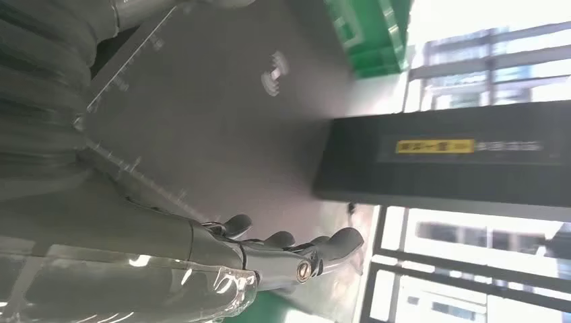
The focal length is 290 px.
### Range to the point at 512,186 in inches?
approximately 11.1 in

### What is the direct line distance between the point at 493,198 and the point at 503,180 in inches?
approximately 0.9 in

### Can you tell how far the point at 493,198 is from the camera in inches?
approximately 11.2 in

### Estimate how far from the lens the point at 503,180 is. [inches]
approximately 11.4 in

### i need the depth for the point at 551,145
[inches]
approximately 11.2 in

